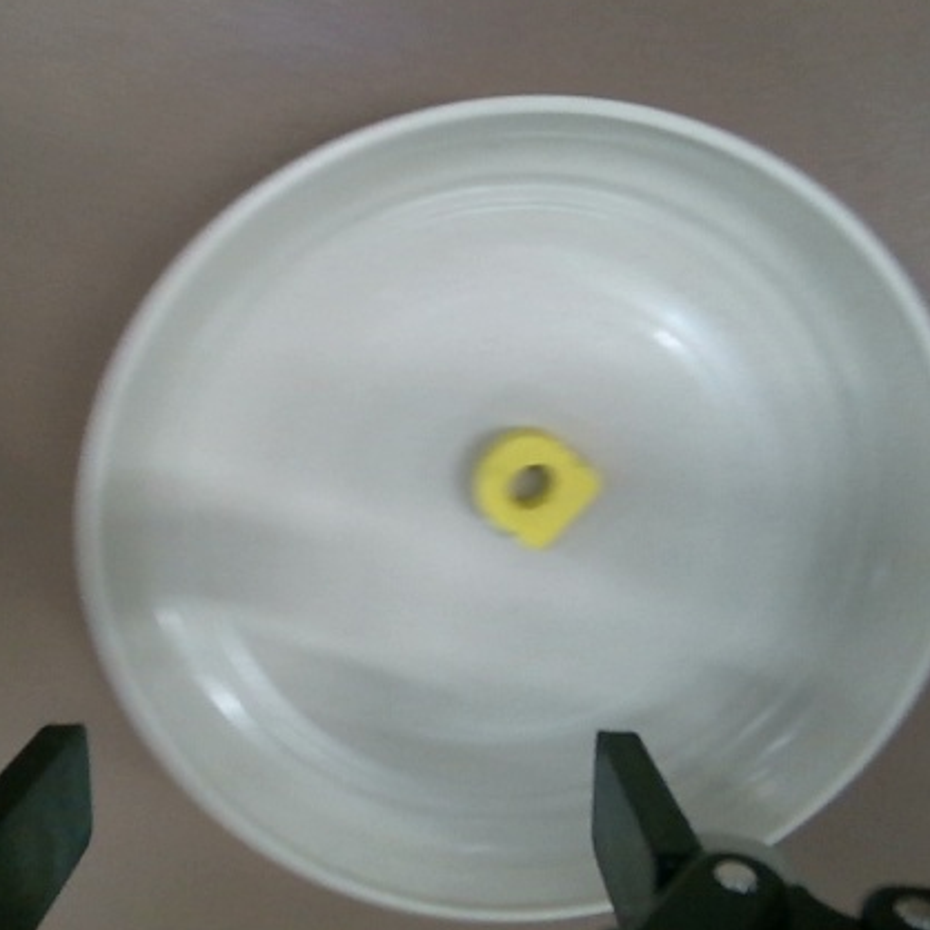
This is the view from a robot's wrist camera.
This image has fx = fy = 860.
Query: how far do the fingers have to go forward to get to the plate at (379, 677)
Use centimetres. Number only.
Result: 5.9
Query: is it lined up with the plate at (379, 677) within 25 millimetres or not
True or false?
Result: true
